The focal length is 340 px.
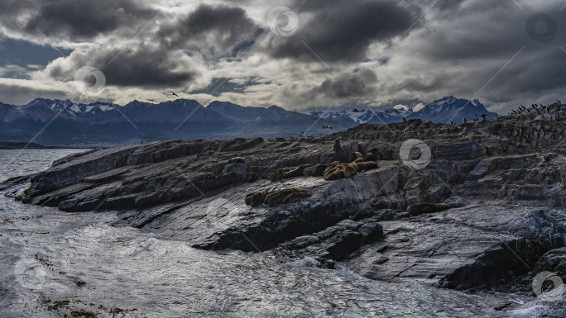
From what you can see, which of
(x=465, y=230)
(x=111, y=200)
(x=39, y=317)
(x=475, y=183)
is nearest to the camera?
(x=39, y=317)

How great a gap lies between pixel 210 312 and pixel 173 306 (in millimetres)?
1999

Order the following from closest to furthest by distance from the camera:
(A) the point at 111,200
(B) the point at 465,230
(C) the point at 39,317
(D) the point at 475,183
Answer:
(C) the point at 39,317
(B) the point at 465,230
(D) the point at 475,183
(A) the point at 111,200

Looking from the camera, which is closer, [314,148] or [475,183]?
[475,183]

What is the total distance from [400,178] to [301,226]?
1300 centimetres

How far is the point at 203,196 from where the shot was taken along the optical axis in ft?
126

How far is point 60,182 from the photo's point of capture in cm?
5256

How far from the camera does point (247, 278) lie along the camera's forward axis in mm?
20414

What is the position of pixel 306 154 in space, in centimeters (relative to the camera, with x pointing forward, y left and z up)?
(4397, -299, 61)

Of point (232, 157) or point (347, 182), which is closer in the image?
point (347, 182)

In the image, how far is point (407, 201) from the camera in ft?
105

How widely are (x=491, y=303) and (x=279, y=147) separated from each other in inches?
1443

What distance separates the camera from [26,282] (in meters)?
18.1

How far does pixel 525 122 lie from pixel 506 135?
7.88 meters

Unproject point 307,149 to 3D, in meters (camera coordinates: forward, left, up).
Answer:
(47.25, -3.32, 1.34)

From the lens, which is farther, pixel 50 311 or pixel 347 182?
pixel 347 182

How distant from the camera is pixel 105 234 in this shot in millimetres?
30956

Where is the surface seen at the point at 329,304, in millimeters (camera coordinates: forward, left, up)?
(16897, -2294, -7190)

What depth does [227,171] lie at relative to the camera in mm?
42679

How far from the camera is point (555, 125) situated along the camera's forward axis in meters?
42.7

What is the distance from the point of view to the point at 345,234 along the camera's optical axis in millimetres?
26032

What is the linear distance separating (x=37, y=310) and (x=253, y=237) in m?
15.1

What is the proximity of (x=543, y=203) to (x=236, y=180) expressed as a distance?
97.5 feet
